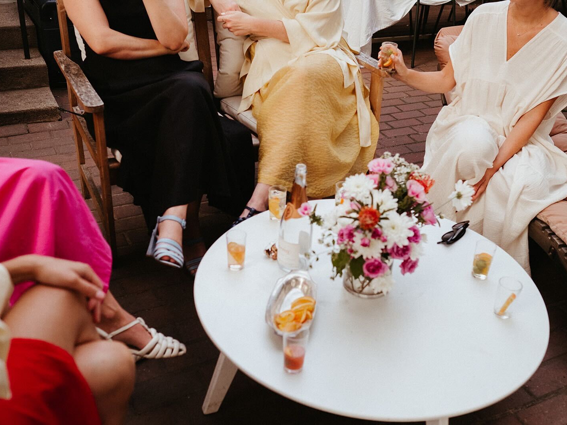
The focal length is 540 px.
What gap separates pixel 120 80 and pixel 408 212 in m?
1.40

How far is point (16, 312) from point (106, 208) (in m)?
1.05

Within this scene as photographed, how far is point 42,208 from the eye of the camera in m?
1.38

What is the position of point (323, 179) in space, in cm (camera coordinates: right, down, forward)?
(19, -16, 250)

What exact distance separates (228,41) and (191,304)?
125 cm

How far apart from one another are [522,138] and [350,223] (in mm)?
1351

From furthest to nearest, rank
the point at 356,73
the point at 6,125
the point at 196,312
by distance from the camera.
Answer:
the point at 6,125, the point at 356,73, the point at 196,312

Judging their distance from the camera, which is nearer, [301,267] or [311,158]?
[301,267]

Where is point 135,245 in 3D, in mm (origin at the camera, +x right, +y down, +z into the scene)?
(-668, 151, 2433)

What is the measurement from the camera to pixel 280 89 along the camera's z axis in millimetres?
2354

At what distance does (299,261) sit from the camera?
5.14ft

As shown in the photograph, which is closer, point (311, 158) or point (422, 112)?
point (311, 158)

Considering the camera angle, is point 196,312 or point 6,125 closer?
point 196,312

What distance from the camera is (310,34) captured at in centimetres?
246

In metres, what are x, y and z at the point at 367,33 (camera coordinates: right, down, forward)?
(0.65, -1.39, 4.16)

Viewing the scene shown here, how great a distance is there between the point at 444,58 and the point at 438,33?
0.59 ft

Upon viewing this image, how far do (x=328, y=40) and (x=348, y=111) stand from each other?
351mm

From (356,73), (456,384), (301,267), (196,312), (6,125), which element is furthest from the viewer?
(6,125)

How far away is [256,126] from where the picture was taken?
243cm

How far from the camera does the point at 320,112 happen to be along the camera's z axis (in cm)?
236

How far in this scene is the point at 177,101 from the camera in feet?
6.64

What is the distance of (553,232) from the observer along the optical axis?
2.05m

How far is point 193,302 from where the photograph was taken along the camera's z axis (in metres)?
2.12
